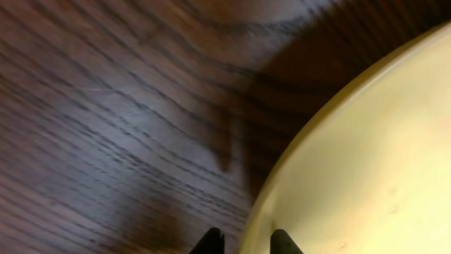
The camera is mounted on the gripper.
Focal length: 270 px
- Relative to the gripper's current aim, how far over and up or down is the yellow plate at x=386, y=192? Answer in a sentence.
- Getting the TCP in line with the yellow plate at x=386, y=192 takes 54 mm to the right and 12 mm up.
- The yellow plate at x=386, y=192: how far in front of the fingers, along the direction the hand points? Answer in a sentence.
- Looking down the gripper's axis, the fingertips are behind the yellow plate at x=386, y=192 by 12 mm.
